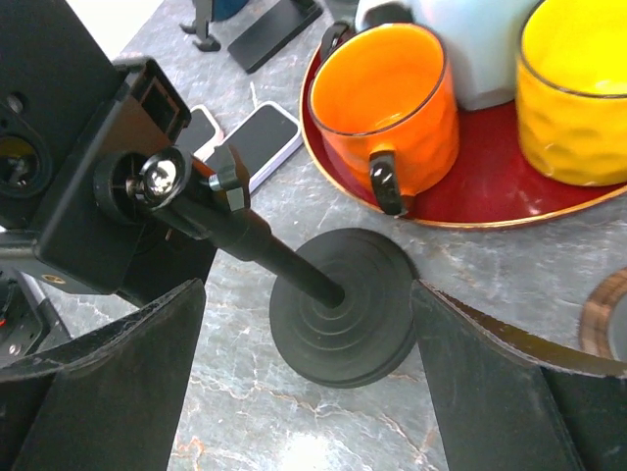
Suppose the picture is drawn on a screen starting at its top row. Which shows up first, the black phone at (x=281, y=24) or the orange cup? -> the black phone
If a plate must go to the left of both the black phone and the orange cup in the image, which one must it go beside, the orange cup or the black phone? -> the black phone
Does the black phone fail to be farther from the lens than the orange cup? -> no
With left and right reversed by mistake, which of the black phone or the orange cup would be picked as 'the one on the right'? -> the black phone
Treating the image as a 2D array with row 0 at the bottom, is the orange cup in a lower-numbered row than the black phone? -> yes
